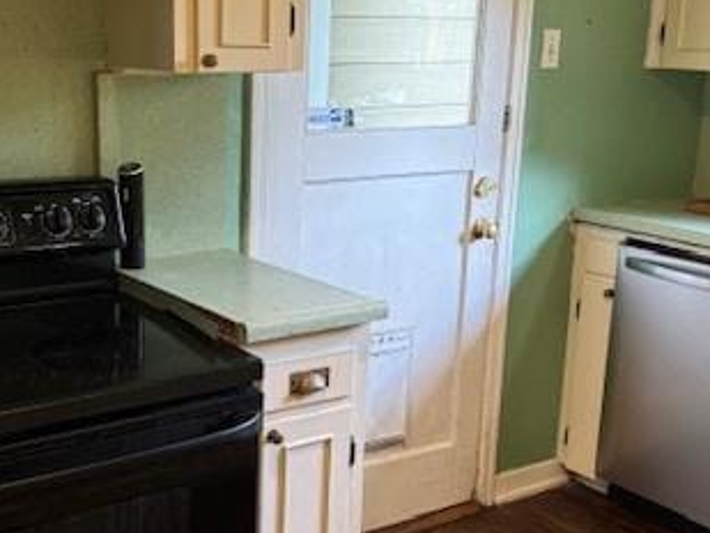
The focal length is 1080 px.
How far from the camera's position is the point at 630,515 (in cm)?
332

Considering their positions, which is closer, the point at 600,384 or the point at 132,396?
the point at 132,396

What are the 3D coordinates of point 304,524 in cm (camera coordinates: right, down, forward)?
(-10, 49, 205)

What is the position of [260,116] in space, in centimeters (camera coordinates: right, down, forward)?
(-22, -35, 252)

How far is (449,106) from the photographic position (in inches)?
117

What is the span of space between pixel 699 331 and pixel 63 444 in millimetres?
1937

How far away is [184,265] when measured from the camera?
91.9 inches

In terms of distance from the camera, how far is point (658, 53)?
132 inches

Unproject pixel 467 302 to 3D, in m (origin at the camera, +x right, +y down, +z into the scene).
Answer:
(0.32, 0.10, 3.14)

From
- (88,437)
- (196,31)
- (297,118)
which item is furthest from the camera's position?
(297,118)

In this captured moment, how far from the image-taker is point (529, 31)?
3055mm

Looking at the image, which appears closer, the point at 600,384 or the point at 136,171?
the point at 136,171

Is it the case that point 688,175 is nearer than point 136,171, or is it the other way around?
point 136,171

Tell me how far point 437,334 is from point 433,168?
48cm

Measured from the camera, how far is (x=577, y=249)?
3.33 meters

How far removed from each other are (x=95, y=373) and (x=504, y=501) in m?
1.92

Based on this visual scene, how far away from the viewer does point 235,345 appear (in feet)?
6.21

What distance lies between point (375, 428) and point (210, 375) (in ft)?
4.28

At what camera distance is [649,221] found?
3.12 metres

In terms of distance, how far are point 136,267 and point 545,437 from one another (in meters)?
1.66

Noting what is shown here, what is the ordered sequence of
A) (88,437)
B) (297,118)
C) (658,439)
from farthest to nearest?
1. (658,439)
2. (297,118)
3. (88,437)

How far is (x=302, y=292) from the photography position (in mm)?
2102

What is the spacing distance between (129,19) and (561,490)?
211 cm
